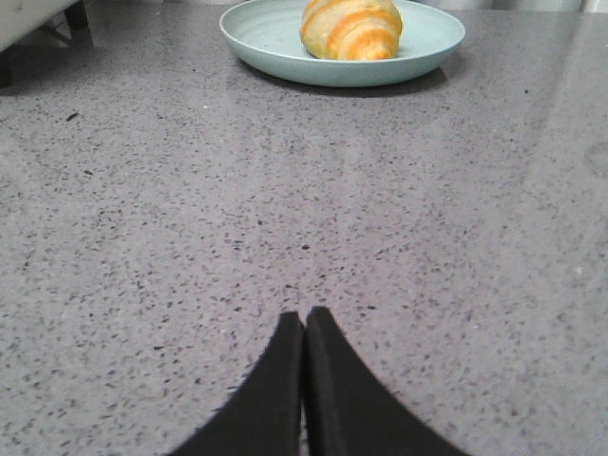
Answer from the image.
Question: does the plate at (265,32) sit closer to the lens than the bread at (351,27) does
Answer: No

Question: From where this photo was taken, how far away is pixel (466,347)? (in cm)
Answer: 16.7 cm

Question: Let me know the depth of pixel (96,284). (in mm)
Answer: 185 mm

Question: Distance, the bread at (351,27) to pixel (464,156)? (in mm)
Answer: 143 mm

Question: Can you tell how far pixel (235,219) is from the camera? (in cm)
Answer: 22.1 cm

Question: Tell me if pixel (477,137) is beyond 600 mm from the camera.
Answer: No

